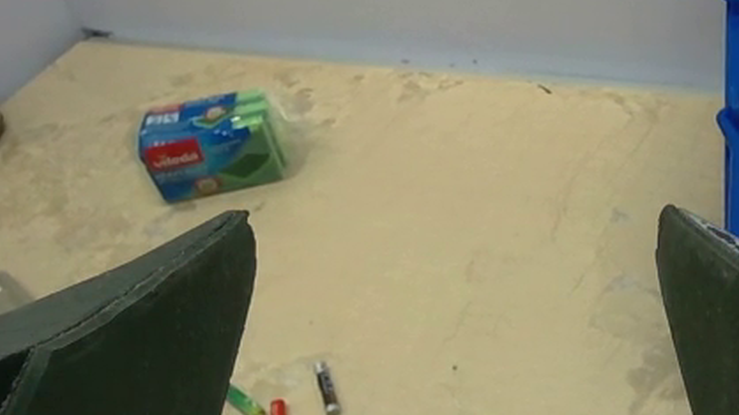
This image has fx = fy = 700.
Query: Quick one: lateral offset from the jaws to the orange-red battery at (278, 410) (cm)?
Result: 12.7 centimetres left.
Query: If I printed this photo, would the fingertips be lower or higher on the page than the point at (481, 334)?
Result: Higher.
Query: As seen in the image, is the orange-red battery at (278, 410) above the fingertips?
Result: No.
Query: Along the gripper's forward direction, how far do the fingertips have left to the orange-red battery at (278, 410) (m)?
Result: About 0.084 metres.
